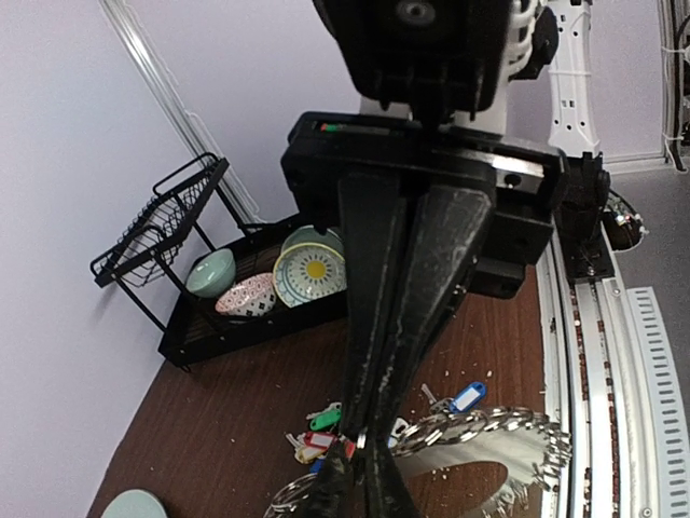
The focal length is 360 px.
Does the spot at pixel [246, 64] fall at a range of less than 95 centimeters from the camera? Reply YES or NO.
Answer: YES.
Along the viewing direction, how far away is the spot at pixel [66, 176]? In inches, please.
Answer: 20.5 inches.
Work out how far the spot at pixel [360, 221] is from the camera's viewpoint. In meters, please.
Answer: 0.103 meters.
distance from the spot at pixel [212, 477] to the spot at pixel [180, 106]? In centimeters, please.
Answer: 79.2 centimeters.
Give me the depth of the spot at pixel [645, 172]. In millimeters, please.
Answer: 505 millimeters.
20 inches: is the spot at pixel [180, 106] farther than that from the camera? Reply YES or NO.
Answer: YES.
